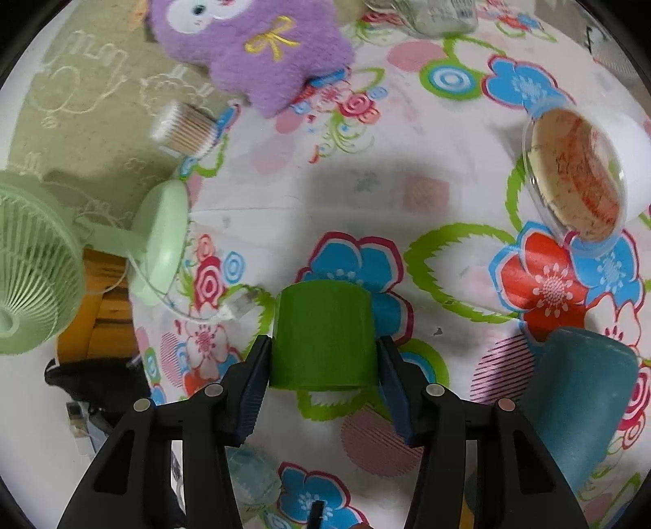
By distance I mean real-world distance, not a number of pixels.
The spot at (512, 165) and the spot at (483, 274) sit about 7 centimeters from each other.
Along the camera's viewing axis, the spot at (521, 200) is 11 centimeters out.
From the lens, the spot at (226, 181) is about 23 centimeters away.
The distance from the camera to the spot at (305, 150) is 18 centimeters.
In camera coordinates, the spot at (512, 165) has a depth of 11 centimeters.
Taking depth into account, the spot at (305, 150) and the spot at (521, 200) are 16 centimeters apart.
How much farther the spot at (261, 163) is than the spot at (251, 372) from the camera: 12 centimeters.
